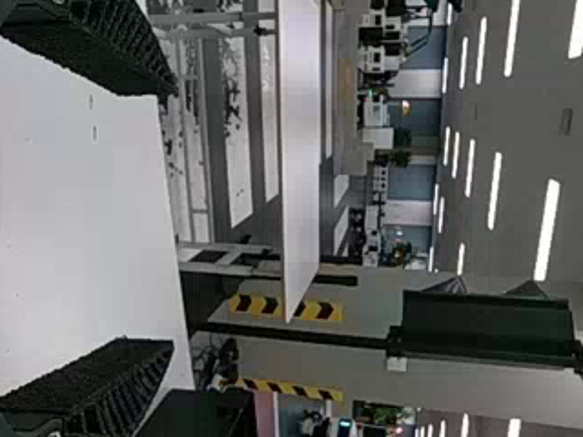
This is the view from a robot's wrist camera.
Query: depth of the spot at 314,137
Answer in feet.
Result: Around 5.6 feet.
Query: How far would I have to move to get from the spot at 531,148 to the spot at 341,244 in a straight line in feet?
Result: Somewhere around 14.0 feet.
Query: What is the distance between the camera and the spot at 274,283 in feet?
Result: Maybe 9.2 feet.
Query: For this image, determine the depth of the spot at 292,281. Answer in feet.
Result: Looks like 4.9 feet.
